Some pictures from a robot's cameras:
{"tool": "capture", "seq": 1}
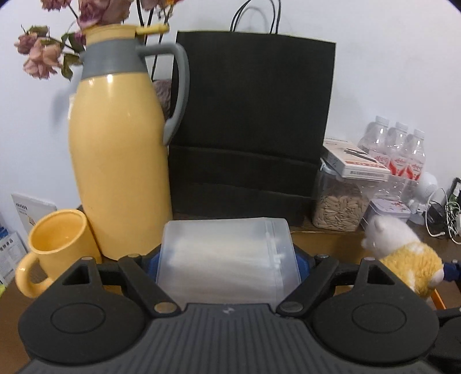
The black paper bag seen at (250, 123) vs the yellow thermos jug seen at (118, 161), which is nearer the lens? the yellow thermos jug
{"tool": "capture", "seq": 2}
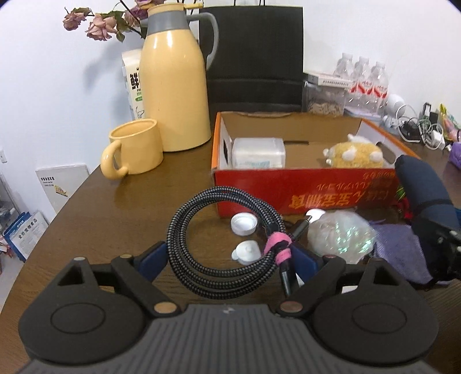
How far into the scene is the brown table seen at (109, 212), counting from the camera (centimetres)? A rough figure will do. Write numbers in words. twenty-eight centimetres
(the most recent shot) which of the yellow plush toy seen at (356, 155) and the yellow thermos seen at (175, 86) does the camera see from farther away the yellow thermos
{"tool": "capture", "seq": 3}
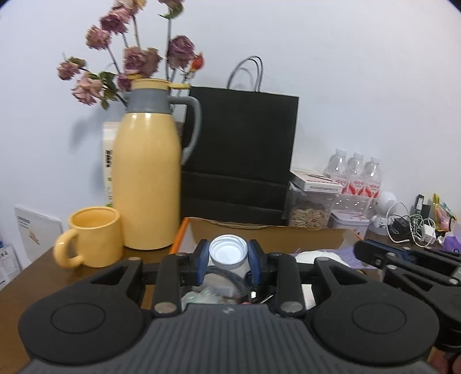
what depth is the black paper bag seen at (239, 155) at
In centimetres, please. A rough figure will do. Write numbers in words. forty-seven centimetres
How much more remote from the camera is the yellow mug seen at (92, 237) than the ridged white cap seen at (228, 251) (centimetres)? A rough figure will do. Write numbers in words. fourteen centimetres
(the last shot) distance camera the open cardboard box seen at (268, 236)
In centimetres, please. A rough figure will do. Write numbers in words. thirty-eight centimetres
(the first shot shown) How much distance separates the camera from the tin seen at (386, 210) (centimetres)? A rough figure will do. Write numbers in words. thirty-three centimetres
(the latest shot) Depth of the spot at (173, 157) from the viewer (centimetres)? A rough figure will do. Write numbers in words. thirty-seven centimetres
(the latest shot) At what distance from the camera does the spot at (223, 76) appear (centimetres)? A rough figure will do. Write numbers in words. fifty-two centimetres
